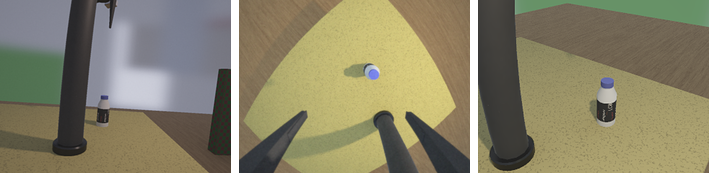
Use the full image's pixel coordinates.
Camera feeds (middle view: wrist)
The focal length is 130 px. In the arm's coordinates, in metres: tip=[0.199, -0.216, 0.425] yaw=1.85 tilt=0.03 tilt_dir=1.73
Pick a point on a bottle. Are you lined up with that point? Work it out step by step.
Bottle: at (371, 71)
Spot straight below the gripper: (353, 67)
Offset right in the image ≈ 0.051 m
Offset up in the image ≈ 0.002 m
Image right, in the arm's axes = (cos(yaw), sin(yaw)) = (cos(1.85), sin(1.85)) = (-0.276, 0.961)
Image up, in the arm's axes = (-sin(yaw), cos(yaw)) = (-0.961, -0.276)
Move = offset right × image right + offset up × image up = 0.051 × (-0.276, 0.961) + 0.002 × (-0.961, -0.276) = (-0.016, 0.048) m
Target = tip + move = (0.199, -0.216) + (-0.016, 0.048) = (0.183, -0.168) m
Length of the move = √((-0.016)² + 0.048²) = 0.051 m
Lined up (within 0.02 m)? 0.051 ≥ 0.02, so no
